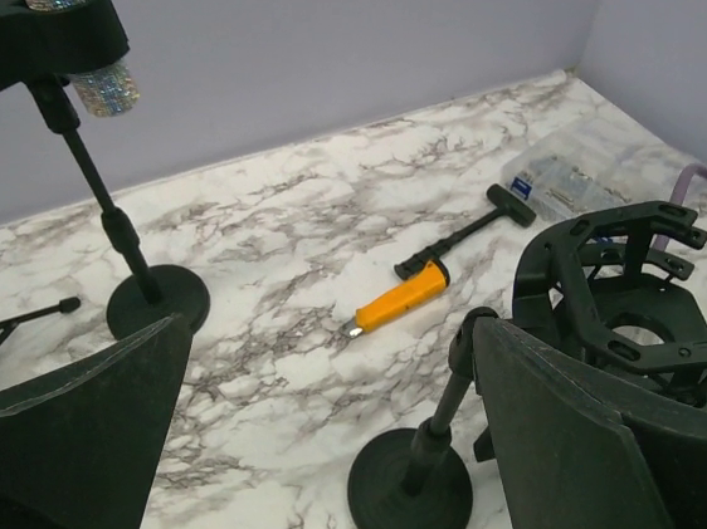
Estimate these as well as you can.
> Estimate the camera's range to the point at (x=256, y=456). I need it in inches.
That's 17.8 inches.
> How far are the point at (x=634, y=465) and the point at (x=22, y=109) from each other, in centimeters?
67.0 centimeters or so.
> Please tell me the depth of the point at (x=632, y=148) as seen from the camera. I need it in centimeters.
It's roughly 74.9 centimeters from the lens.
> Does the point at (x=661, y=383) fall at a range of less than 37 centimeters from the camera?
yes
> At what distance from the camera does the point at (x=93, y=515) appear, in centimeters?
I'd say 9.4 centimeters.
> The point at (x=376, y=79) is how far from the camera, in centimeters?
73.5 centimeters.
